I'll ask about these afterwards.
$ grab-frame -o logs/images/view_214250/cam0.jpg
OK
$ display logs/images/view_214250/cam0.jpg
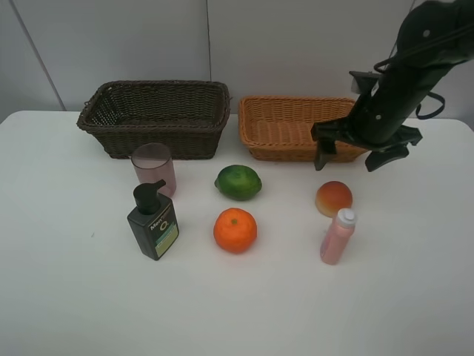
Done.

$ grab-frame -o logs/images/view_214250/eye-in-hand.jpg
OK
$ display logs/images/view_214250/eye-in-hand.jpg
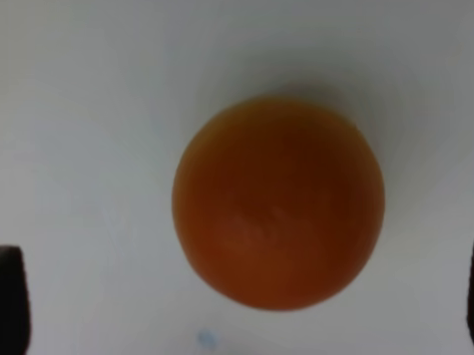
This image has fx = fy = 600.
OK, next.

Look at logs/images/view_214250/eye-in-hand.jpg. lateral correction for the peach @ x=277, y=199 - right
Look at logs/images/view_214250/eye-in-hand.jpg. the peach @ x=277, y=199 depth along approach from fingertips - 56 mm
